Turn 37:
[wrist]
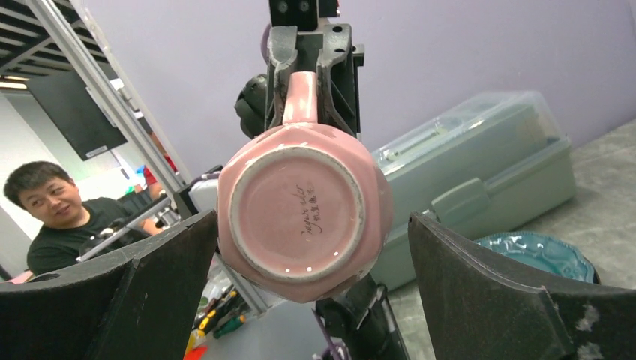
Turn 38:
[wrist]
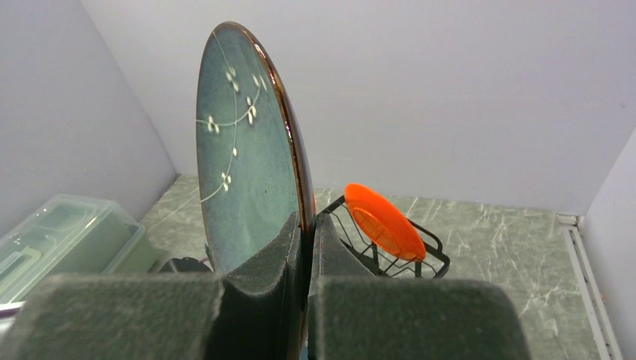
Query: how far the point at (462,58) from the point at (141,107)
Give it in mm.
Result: ~886 millimetres
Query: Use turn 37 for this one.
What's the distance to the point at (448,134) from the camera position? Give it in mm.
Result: The depth is 560 millimetres.
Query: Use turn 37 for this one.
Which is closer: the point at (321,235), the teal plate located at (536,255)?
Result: I'd say the point at (321,235).
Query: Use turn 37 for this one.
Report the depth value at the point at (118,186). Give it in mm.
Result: Maybe 3922 millimetres.
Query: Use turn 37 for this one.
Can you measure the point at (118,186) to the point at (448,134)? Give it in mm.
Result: It comes to 4324 millimetres.
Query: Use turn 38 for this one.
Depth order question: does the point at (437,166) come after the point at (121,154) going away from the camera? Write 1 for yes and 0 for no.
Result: 0
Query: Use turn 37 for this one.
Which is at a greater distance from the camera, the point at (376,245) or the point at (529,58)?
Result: The point at (529,58), by depth.
